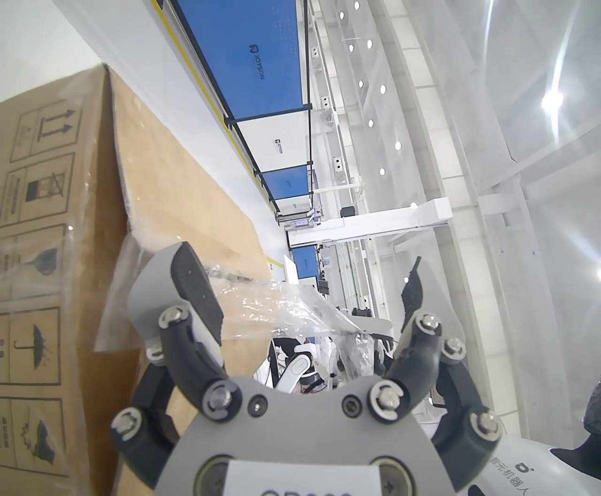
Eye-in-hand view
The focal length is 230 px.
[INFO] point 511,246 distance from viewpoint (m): 4.3
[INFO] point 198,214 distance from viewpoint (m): 0.2
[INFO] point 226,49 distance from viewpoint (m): 2.0
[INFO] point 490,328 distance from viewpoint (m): 4.6
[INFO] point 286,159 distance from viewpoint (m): 3.9
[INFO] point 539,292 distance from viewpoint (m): 3.9
